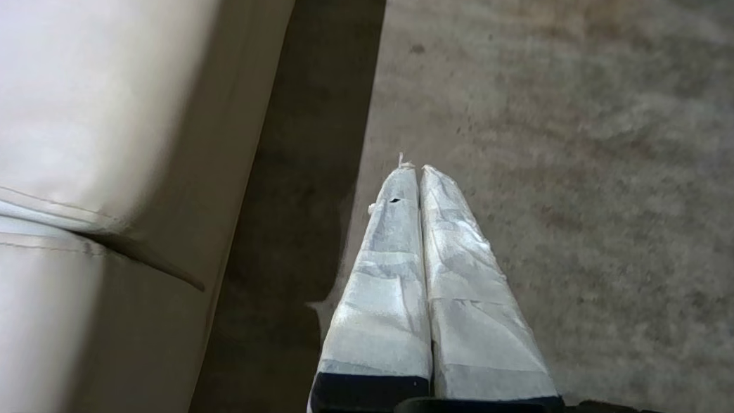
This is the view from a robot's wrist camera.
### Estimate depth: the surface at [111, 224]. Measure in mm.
270 mm

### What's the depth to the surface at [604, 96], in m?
0.809 m

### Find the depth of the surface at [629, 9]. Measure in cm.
87.7 cm

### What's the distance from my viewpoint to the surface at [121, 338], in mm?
291 mm

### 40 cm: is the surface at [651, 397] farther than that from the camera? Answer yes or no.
yes

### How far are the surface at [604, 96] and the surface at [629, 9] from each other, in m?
0.217 m

